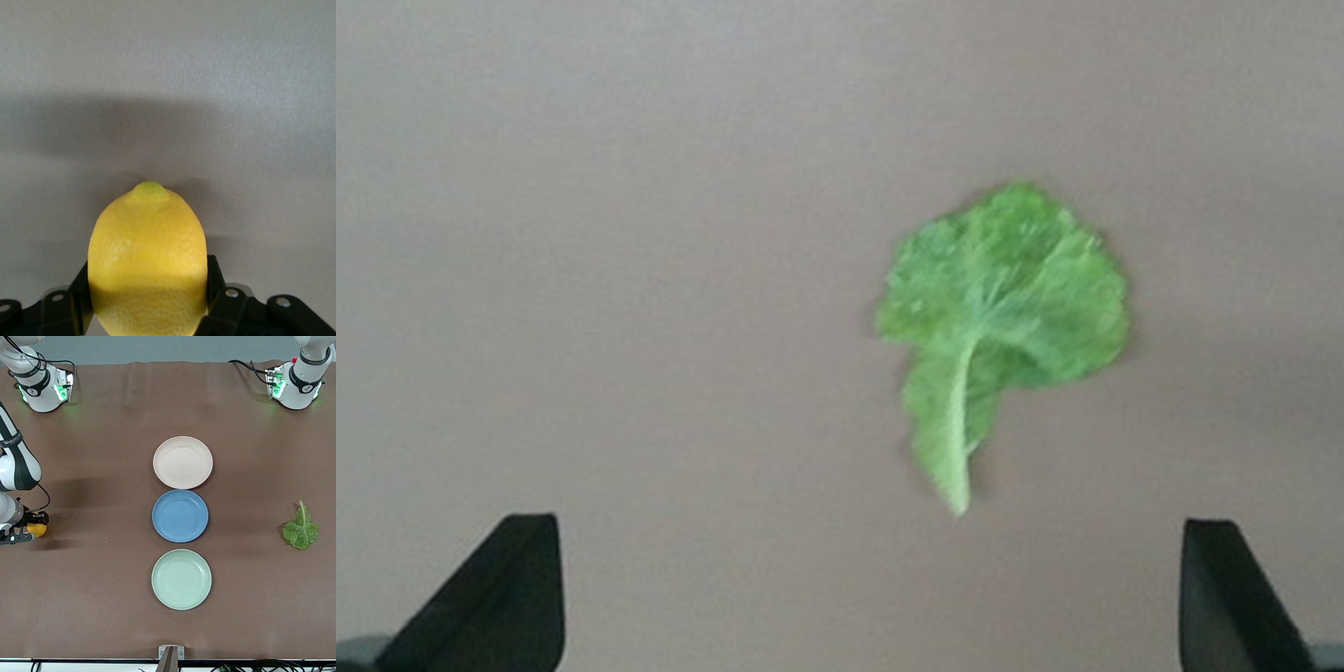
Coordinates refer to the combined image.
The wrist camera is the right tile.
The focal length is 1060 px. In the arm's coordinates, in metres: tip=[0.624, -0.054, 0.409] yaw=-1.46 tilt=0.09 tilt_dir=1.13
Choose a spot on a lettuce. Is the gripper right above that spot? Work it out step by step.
Lettuce: at (1002, 311)
Where the gripper would land: (979, 267)
Offset right in the image ≈ 0.013 m
Offset up in the image ≈ -0.023 m
Image right, in the arm's axes = (cos(yaw), sin(yaw)) = (cos(-1.46), sin(-1.46)) = (0.111, -0.994)
Image up, in the arm's axes = (-sin(yaw), cos(yaw)) = (0.994, 0.111)
Move = offset right * image right + offset up * image up = 0.013 * (0.111, -0.994) + (-0.023) * (0.994, 0.111) = (-0.021, -0.015) m
Goal = tip + move = (0.624, -0.054) + (-0.021, -0.015) = (0.603, -0.069) m
Length of the move = sqrt((-0.021)^2 + (-0.015)^2) = 0.026 m
Lined up (within 0.02 m)? 0.026 >= 0.02, so no
